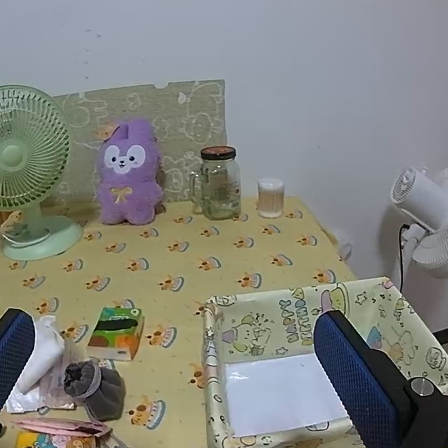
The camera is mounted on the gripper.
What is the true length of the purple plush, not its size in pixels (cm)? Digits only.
22.1
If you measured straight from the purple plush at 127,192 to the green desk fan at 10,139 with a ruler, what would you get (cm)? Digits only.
27.2
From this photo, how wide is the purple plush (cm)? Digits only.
12.3
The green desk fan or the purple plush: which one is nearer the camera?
green desk fan
